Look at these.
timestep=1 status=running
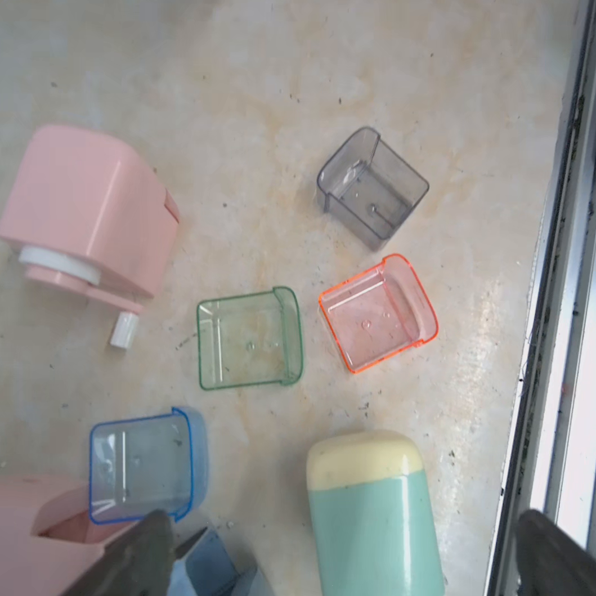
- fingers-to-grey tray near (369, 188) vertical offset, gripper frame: up by 4 cm
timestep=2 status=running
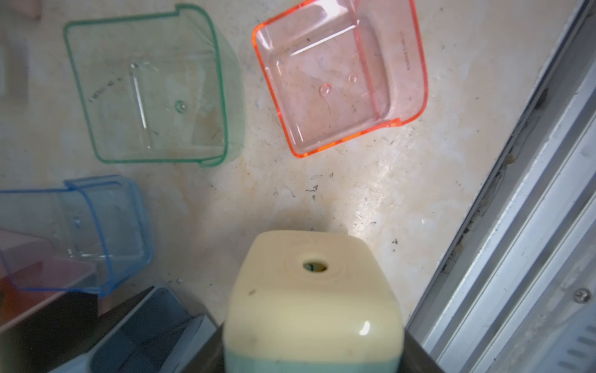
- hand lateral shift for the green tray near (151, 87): left by 8 cm
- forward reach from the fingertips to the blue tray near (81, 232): 4 cm
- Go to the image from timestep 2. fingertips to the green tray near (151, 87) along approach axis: 6 cm
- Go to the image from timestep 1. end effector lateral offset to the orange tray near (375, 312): right by 3 cm
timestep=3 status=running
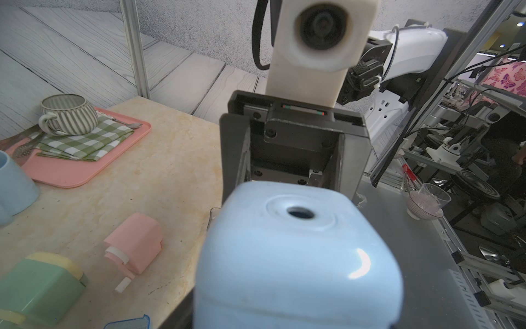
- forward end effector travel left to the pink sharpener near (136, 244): 15 cm
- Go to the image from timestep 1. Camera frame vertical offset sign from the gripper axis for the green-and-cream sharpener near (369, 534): down
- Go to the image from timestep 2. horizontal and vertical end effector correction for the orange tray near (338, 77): right by 2 cm / up by 9 cm
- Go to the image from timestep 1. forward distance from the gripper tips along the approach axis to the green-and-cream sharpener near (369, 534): 4 cm
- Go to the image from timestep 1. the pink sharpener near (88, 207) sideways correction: left by 12 cm
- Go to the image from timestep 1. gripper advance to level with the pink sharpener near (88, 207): 12 cm
